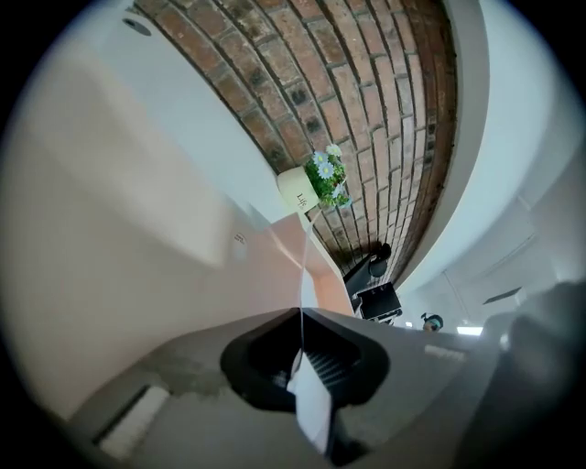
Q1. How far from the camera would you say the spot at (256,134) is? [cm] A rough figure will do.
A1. Depth: 28 centimeters.

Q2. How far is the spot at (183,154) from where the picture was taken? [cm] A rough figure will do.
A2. The spot at (183,154) sits about 10 centimeters away.

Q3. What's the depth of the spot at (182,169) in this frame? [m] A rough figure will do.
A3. Looks like 0.09 meters.

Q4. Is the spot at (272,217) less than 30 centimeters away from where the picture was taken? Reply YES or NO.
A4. YES.

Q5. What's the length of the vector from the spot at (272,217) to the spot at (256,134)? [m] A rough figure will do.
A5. The distance is about 0.23 meters.

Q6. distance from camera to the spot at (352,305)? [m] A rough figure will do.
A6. Roughly 1.12 meters from the viewpoint.

